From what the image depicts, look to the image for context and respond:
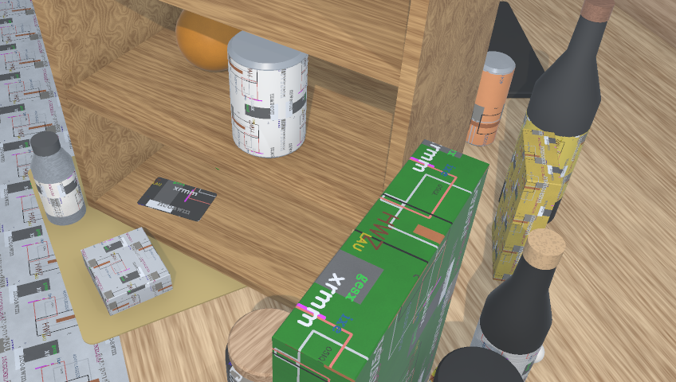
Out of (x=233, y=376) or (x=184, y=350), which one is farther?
(x=184, y=350)

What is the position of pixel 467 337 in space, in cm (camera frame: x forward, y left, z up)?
(74.4, -14.3, -16.3)

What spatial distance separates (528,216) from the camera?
0.728 m

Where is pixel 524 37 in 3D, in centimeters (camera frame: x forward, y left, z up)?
(120.7, -33.4, 27.6)

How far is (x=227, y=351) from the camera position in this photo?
600 millimetres

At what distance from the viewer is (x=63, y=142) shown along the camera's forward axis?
1.921m

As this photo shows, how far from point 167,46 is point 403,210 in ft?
1.529

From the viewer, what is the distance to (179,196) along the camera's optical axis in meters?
0.856

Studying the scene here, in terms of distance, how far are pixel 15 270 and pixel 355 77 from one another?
116.7cm

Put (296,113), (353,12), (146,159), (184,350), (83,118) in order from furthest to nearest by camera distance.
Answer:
(146,159)
(83,118)
(184,350)
(296,113)
(353,12)

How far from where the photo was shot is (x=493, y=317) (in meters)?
0.589

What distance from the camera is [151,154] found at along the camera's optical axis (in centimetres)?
91.0

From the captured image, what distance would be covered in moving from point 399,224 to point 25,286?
1.351 m

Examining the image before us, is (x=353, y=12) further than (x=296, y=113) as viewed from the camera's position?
No

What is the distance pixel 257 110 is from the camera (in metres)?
0.622

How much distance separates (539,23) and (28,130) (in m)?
1.454

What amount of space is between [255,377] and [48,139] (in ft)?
1.277

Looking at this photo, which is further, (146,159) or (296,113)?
(146,159)

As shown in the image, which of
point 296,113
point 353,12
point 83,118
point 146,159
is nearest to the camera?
point 353,12

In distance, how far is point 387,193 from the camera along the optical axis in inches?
18.37

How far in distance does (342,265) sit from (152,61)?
46.5 centimetres

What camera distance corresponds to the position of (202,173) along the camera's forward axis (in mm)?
890

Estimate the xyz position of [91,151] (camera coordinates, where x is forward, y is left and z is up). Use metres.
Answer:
(0.800, 0.294, 0.047)
